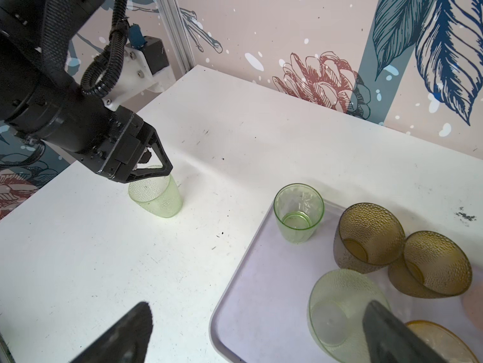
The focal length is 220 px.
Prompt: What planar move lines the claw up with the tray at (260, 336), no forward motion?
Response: right: 1 cm, then down: 22 cm

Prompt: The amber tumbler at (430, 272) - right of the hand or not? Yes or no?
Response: yes

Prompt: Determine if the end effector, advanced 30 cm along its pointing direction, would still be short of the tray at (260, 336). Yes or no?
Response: no

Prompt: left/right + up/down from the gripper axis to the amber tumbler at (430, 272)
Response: right: 25 cm, then down: 15 cm

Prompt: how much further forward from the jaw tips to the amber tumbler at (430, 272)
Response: about 16 cm

